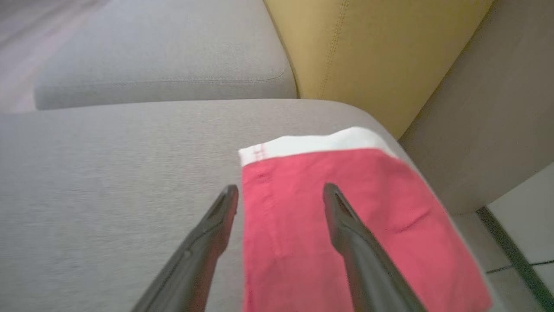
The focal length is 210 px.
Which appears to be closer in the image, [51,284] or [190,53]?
[51,284]

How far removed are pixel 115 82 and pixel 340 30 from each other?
0.434 meters

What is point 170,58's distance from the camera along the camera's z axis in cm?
43.5

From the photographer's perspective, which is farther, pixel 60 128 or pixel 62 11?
pixel 62 11

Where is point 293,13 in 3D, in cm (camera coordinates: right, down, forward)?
(4.1, -40.6, 53.2)

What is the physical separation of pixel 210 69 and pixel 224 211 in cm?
43.2

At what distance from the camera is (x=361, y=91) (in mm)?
450

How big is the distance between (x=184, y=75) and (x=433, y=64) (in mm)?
504

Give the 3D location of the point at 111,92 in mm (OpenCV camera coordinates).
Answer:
(-324, -157, 406)

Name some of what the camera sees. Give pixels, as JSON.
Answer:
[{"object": "garment", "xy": [303, 242]}, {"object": "tiled floor", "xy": [524, 225]}]

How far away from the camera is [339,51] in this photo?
0.396 metres

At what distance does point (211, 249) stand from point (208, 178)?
16.1 cm

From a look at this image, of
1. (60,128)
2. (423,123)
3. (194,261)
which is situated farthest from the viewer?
(423,123)

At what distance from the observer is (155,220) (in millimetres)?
190

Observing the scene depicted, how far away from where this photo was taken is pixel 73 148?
0.235 meters

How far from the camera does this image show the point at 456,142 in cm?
48.1

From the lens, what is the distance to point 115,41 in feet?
1.472

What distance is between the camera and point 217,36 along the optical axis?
498 mm
